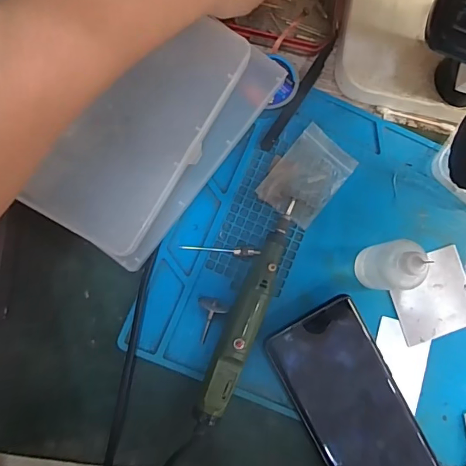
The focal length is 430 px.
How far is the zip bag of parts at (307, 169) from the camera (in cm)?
34.7
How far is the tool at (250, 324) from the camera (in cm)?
32.5
